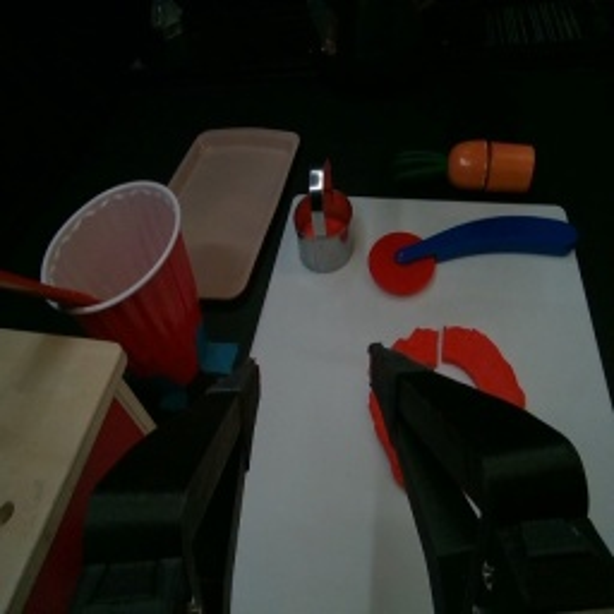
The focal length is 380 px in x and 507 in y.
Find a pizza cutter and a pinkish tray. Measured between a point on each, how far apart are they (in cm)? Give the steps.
Pizza cutter: at (399, 262), depth ≈ 34.6 cm
Pinkish tray: at (229, 185), depth ≈ 45.7 cm
Difference across the image ≈ 19.7 cm
Depth difference = 45.7 - 34.6 = 11.1 cm
Straight-line distance = √(difference across the image² + depth difference²) = √(19.7² + 11.1²) = 22.6 cm
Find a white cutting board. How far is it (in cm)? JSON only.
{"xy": [327, 528], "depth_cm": 25.0}
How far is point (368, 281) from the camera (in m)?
0.347
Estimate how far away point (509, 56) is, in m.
0.494
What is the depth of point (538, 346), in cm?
29.0
